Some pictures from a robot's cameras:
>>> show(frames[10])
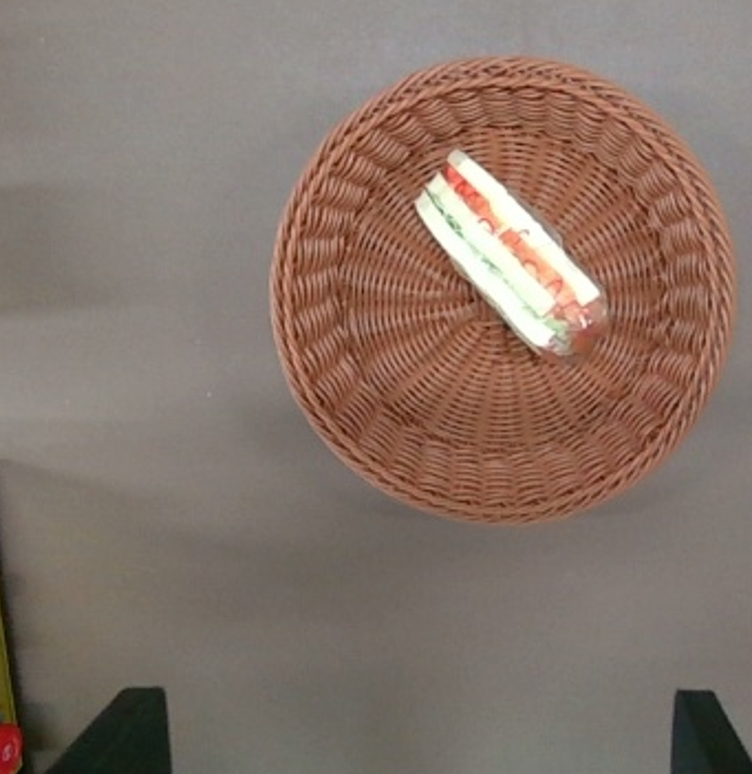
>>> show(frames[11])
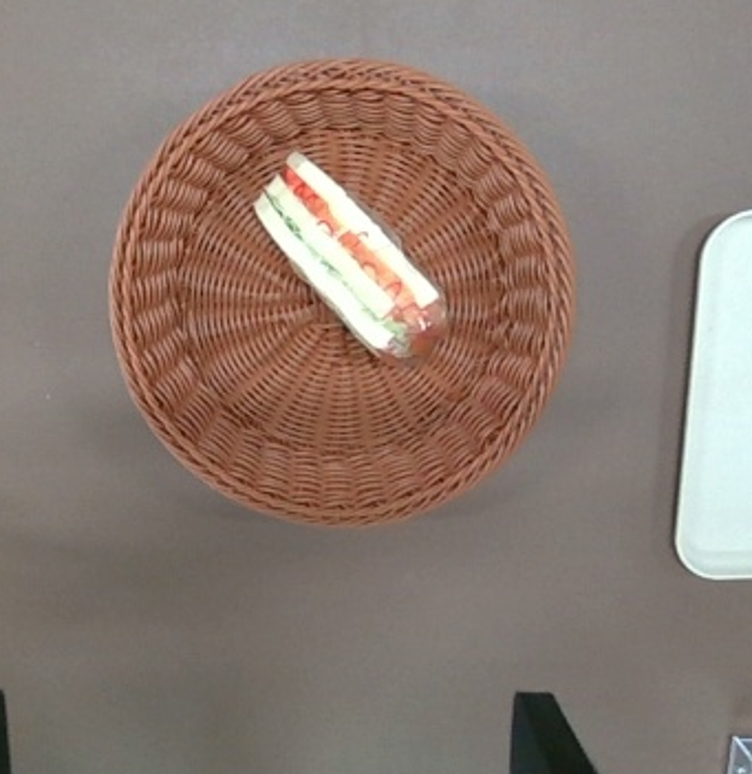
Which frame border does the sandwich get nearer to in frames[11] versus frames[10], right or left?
Left.
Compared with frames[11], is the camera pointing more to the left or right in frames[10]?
Left.
